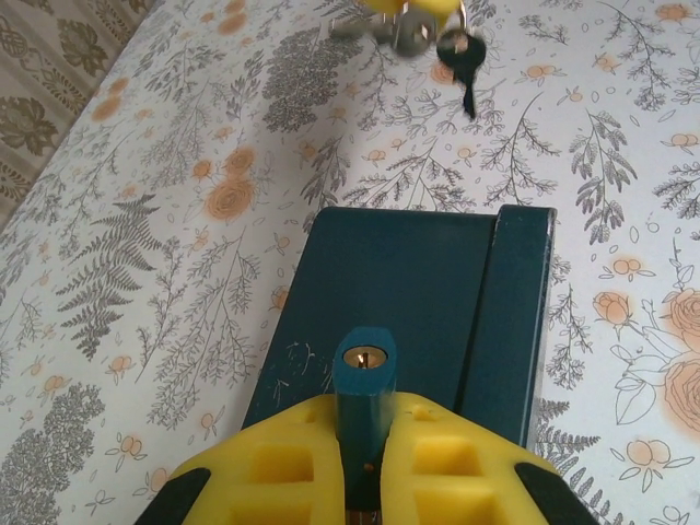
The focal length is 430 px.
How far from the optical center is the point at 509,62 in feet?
1.150

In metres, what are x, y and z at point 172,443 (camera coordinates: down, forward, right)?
(0.114, 0.269, -0.111)

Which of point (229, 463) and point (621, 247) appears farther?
point (621, 247)

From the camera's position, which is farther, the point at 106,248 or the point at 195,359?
the point at 106,248

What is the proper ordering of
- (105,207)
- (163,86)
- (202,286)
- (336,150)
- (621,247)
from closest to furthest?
(621,247) → (202,286) → (336,150) → (105,207) → (163,86)

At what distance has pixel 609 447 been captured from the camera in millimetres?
202

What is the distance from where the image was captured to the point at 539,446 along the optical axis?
211 millimetres

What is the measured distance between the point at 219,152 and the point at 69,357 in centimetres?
21.4

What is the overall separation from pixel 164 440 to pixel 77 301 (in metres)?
0.164

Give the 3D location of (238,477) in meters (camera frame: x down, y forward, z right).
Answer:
(0.034, 0.068, -0.017)

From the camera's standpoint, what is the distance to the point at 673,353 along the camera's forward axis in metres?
0.214

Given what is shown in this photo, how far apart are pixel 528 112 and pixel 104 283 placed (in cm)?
36.8

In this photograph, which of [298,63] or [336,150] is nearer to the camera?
[336,150]

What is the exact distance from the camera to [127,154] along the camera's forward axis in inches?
17.68

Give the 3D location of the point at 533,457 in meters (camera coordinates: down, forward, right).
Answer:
(0.030, 0.065, 0.028)

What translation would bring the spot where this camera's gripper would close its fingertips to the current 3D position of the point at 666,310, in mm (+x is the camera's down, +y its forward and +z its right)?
(-9, 132, 167)

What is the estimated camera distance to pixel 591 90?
1.024 feet

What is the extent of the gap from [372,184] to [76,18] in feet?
1.717

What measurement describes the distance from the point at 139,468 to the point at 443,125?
32.3 cm

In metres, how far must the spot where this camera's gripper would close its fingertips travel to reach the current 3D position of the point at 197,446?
0.210

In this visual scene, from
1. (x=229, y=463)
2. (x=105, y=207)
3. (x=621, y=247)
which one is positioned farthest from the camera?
(x=105, y=207)

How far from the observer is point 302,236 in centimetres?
32.3

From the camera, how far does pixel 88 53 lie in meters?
0.584

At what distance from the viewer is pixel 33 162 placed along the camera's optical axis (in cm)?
51.4

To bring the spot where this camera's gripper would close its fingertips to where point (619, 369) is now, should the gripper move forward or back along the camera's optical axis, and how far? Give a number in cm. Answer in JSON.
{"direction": "forward", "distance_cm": 12.4}

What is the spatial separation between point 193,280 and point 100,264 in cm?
10.7

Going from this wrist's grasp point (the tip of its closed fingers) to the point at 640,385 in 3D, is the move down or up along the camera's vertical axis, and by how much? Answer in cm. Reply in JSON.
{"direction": "down", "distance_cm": 2.7}
